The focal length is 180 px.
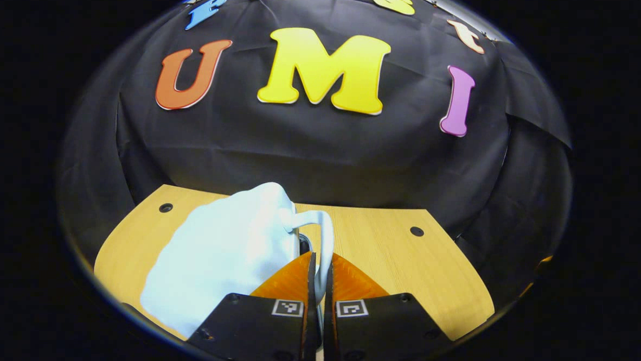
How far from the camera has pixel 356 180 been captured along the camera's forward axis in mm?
519

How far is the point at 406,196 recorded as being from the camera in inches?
22.07

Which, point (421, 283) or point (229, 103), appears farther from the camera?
point (229, 103)

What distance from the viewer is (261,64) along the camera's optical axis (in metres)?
0.338

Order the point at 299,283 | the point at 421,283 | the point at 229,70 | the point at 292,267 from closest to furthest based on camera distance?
1. the point at 299,283
2. the point at 292,267
3. the point at 421,283
4. the point at 229,70

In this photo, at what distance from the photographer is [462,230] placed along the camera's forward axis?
62.2 centimetres

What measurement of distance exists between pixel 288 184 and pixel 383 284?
0.407 m

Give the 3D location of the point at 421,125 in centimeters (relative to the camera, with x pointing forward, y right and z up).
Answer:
(42.7, 30.2, 18.9)

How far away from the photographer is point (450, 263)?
0.327 metres

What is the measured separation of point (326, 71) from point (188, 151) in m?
0.506

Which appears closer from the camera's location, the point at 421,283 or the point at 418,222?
the point at 421,283

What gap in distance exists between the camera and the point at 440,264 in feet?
1.086

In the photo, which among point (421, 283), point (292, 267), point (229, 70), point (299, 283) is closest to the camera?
point (299, 283)

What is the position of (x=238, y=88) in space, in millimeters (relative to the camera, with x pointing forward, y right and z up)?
(367, -225, 283)

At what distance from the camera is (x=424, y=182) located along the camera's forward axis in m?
0.531

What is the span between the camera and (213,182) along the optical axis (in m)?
0.503

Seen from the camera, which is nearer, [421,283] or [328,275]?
[328,275]

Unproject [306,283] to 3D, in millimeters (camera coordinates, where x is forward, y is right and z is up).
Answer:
(89, -9, -72)

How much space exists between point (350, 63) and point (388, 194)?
0.476 m

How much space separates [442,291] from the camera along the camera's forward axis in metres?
0.245

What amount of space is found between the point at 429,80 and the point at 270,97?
46.8 centimetres

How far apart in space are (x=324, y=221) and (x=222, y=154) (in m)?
0.451

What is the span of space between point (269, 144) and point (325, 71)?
269 millimetres
